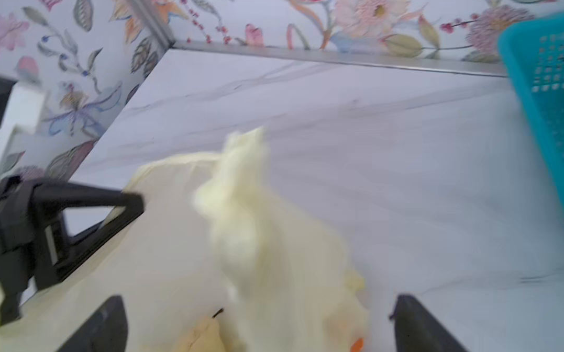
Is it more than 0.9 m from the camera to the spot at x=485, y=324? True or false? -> False.
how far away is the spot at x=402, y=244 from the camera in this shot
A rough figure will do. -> The distance between the lens and the spot at x=402, y=244 is 0.45 m.
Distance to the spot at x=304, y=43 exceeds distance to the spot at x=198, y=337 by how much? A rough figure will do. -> Along the optical axis, the spot at x=304, y=43 is offset behind the spot at x=198, y=337 by 0.27 m.
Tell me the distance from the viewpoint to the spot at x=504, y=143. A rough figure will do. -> The distance from the camera to the spot at x=504, y=143 comes out to 0.47 m.
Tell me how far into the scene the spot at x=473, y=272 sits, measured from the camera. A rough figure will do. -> The range from the camera to the spot at x=473, y=272 is 0.41 m.
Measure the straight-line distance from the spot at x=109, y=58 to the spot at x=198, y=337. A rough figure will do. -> The vector from the spot at x=109, y=58 to the spot at x=198, y=337 has a length of 0.63 m.
